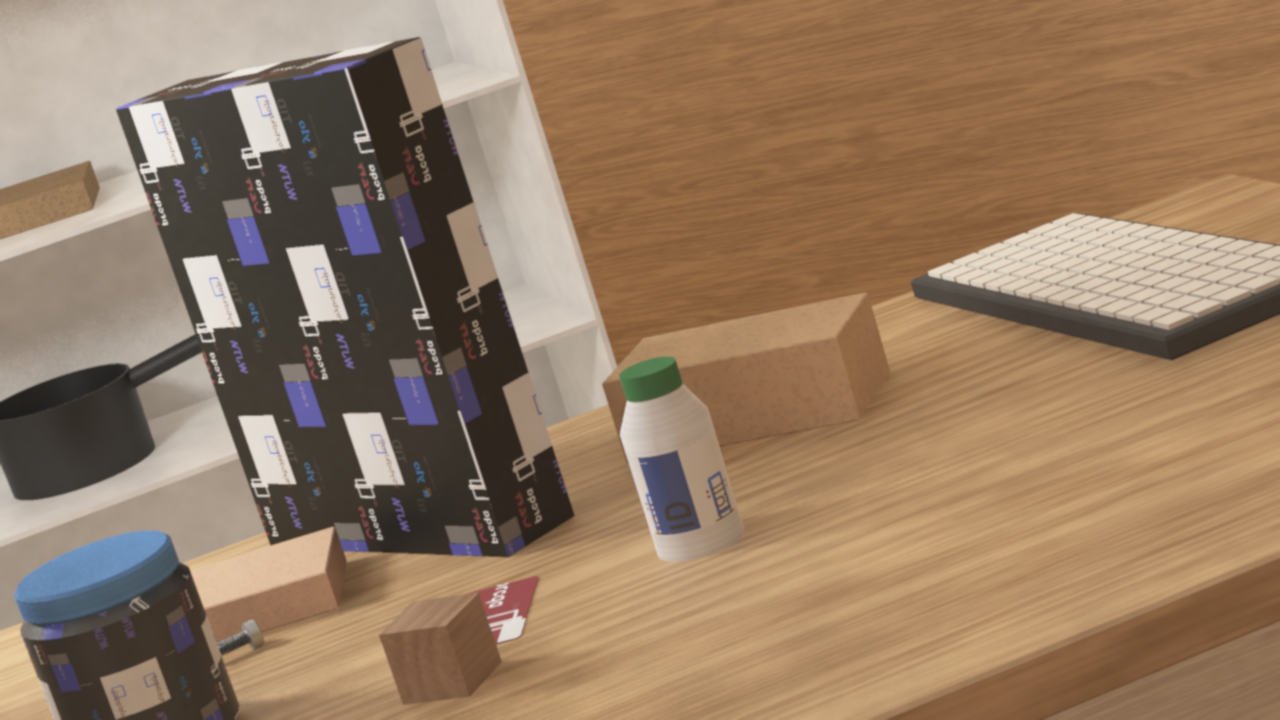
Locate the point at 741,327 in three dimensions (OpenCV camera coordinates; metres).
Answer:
(0.060, -0.019, 1.512)

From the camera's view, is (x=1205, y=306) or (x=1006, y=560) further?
(x=1205, y=306)

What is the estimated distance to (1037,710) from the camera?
1.071 metres

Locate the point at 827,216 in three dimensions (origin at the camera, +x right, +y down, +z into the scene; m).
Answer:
(0.320, -0.245, 4.383)

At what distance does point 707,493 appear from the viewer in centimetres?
129.8

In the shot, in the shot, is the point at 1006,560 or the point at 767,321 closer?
the point at 1006,560

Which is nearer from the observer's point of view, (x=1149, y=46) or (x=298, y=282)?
(x=298, y=282)

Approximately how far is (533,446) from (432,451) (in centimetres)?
5.5

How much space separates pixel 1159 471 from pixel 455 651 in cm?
34.6

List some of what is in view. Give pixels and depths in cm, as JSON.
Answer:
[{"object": "box", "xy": [773, 368], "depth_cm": 145.0}]

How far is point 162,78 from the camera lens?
116.46 inches

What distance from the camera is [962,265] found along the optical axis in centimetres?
164.3

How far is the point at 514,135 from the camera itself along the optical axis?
9.499ft

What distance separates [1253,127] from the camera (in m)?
4.000

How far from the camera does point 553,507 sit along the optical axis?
1420mm

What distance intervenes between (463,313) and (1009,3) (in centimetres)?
286.2

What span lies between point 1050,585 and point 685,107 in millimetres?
3342

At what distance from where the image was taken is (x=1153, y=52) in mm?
4027
